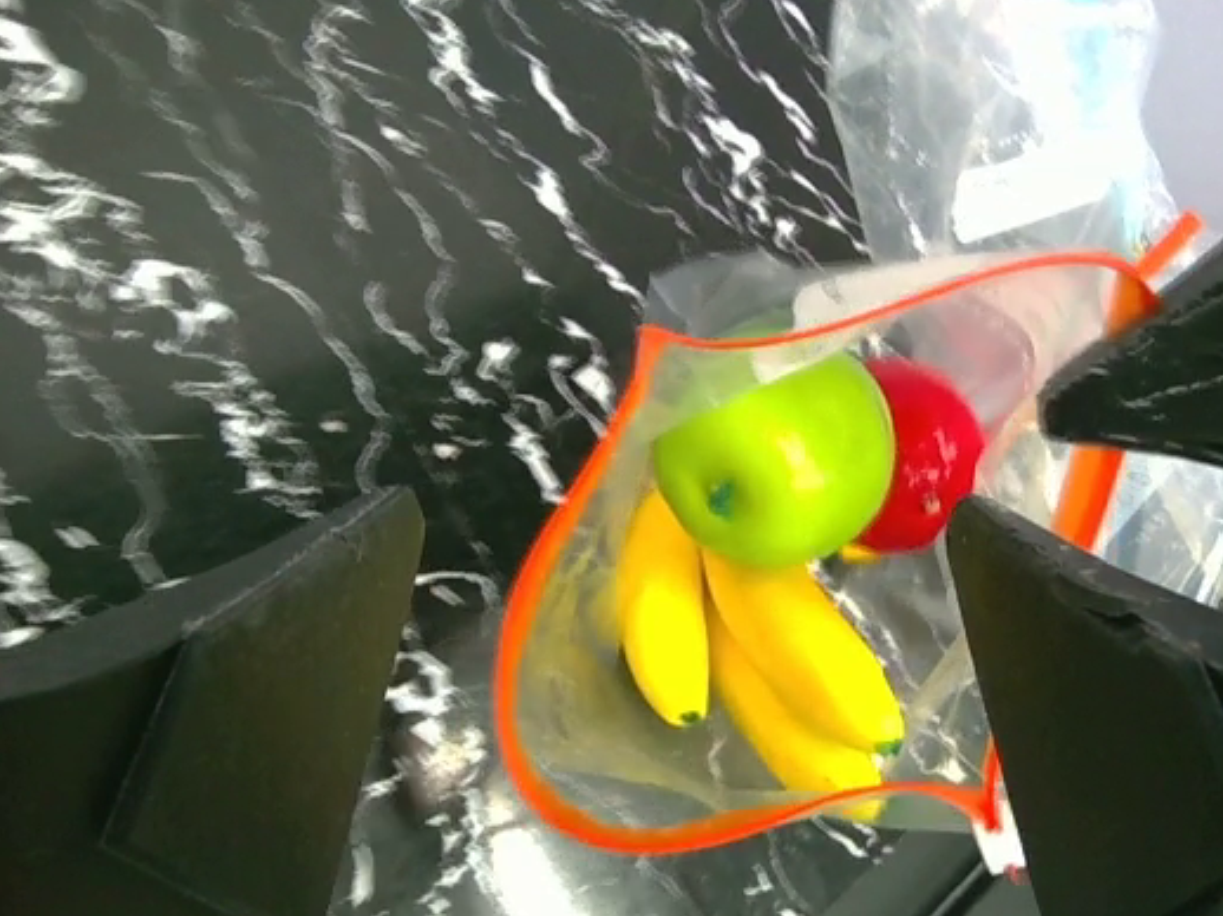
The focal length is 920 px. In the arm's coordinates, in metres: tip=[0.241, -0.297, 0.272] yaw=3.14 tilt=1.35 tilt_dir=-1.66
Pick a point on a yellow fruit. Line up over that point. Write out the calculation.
Yellow fruit: at (815, 659)
Spot straight below the gripper: (463, 724)
Error right in the picture ≈ 0.086 m
Error up in the picture ≈ 0.007 m
Picture right, in the arm's axes = (cos(yaw), sin(yaw)) = (cos(3.14), sin(3.14)) = (-1.000, 0.002)
Picture up, in the arm's axes = (-sin(yaw), cos(yaw)) = (-0.002, -1.000)
Move = error right · picture right + error up · picture up = 0.086 · (-1.000, 0.002) + 0.007 · (-0.002, -1.000) = (-0.086, -0.007) m
Goal = tip + move = (0.241, -0.297) + (-0.086, -0.007) = (0.155, -0.304) m
Distance to move = √((-0.086)² + (-0.007)²) = 0.086 m
Lined up already (within 0.02 m)? 0.086 ≥ 0.02, so no
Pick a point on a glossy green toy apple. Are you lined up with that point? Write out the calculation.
Glossy green toy apple: at (773, 475)
Spot straight below the gripper: (463, 724)
Error right in the picture ≈ 0.056 m
Error up in the picture ≈ 0.049 m
Picture right, in the arm's axes = (cos(yaw), sin(yaw)) = (cos(3.14), sin(3.14)) = (-1.000, 0.002)
Picture up, in the arm's axes = (-sin(yaw), cos(yaw)) = (-0.002, -1.000)
Move = error right · picture right + error up · picture up = 0.056 · (-1.000, 0.002) + 0.049 · (-0.002, -1.000) = (-0.056, -0.049) m
Goal = tip + move = (0.241, -0.297) + (-0.056, -0.049) = (0.185, -0.346) m
Distance to move = √((-0.056)² + (-0.049)²) = 0.074 m
Lined up (within 0.02 m)? 0.074 ≥ 0.02, so no
